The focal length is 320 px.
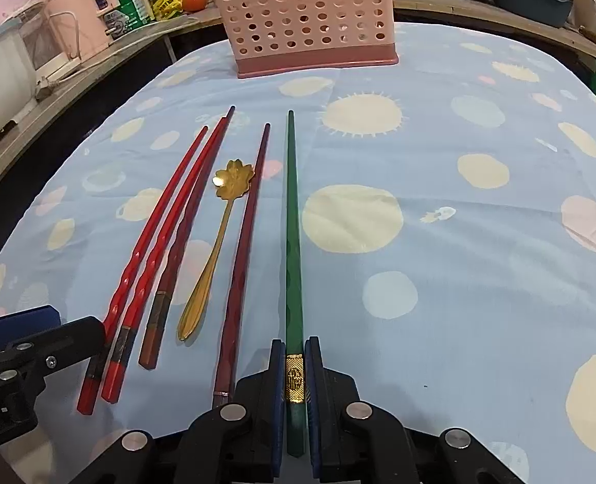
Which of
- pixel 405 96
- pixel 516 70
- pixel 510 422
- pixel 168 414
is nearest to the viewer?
pixel 510 422

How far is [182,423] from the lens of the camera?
113 millimetres

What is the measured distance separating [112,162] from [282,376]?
281mm

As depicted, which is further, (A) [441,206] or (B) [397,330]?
(A) [441,206]

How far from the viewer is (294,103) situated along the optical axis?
26.4cm

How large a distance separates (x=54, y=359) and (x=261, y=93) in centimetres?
28.3

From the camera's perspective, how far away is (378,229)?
6.28 inches

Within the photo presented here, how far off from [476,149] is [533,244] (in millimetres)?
82

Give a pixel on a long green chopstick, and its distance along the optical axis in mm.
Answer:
[293, 235], 163 mm

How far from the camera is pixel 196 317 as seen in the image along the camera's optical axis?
0.467ft

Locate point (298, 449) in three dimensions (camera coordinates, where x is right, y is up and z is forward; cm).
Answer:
(0.0, -7.5, 9.8)

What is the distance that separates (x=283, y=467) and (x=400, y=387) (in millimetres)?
55

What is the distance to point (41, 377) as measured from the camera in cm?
8.9

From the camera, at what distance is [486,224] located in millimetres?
148

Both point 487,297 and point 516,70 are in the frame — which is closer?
point 487,297

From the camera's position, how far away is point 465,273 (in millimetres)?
134

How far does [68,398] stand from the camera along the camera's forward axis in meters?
0.125

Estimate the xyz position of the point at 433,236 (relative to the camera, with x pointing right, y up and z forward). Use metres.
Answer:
(0.068, 0.004, 0.151)
